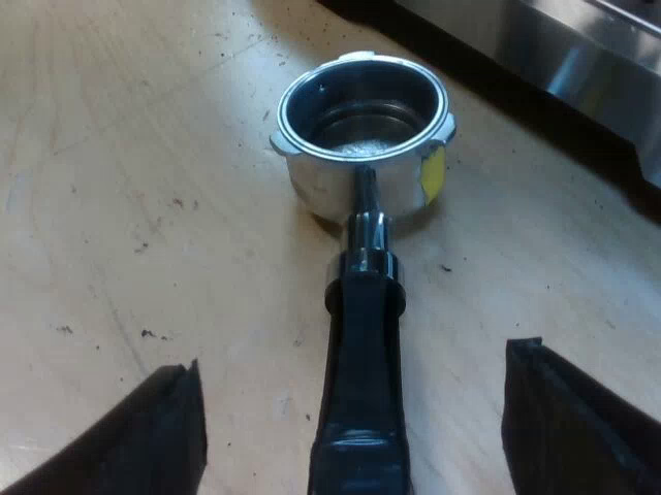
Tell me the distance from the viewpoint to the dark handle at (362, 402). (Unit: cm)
About 16.6 cm
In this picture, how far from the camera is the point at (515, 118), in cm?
About 27.3 cm
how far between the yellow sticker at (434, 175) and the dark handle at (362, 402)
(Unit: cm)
About 8.9 cm
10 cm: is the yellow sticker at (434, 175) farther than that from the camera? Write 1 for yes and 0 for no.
1
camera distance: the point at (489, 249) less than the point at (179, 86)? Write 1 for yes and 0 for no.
1
